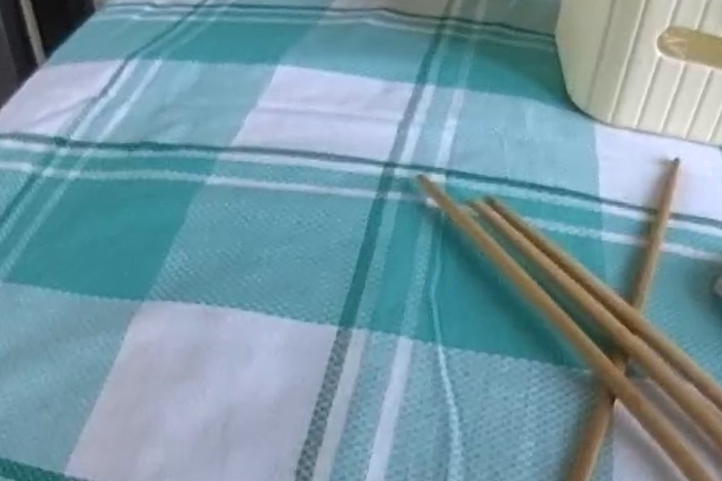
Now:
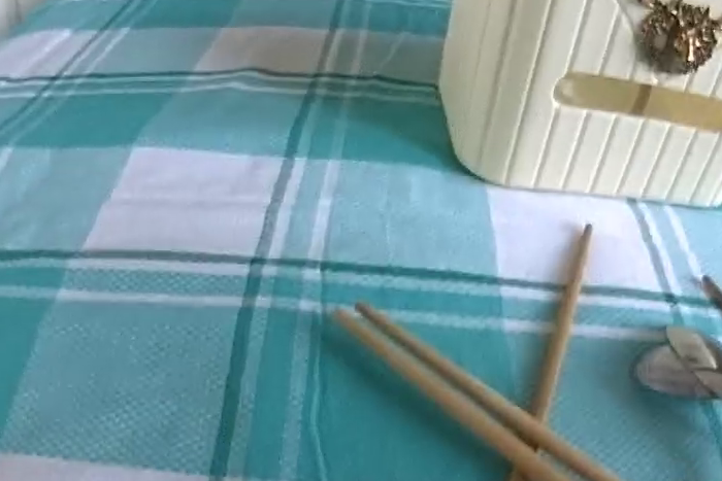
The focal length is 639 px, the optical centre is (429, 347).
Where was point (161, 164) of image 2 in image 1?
[303, 81]
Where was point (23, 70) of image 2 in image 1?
out of view
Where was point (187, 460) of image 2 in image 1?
[319, 313]
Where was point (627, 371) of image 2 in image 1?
[708, 285]
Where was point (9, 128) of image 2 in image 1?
[158, 44]
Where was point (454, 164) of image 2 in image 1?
[566, 102]
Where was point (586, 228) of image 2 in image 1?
[675, 161]
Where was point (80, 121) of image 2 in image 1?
[226, 42]
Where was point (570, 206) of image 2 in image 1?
[668, 147]
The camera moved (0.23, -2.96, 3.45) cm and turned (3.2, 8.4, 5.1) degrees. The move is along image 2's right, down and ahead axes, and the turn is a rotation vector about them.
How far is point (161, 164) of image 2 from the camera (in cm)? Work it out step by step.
Match in image 1: (303, 81)
Lens distortion: too large to triangulate
Depth: about 28.3 cm
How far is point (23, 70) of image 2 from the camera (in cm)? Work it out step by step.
Match in image 1: out of view, so can't triangulate
Depth: about 34.0 cm
